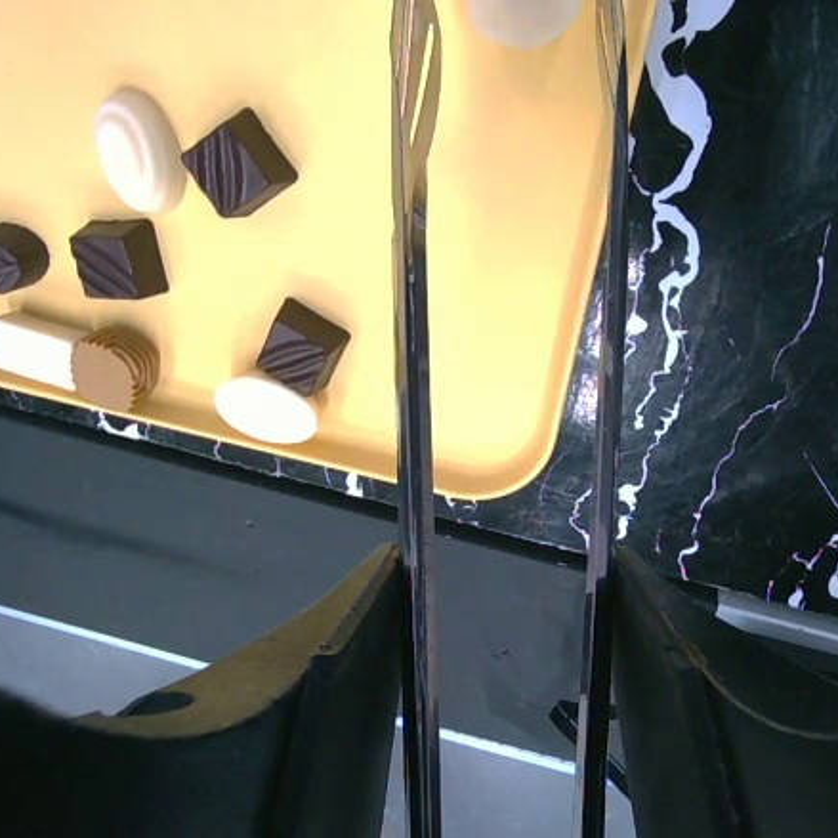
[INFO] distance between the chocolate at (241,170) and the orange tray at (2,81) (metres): 0.093
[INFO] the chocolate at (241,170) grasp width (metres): 0.028
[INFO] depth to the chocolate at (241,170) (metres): 0.240
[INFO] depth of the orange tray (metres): 0.251
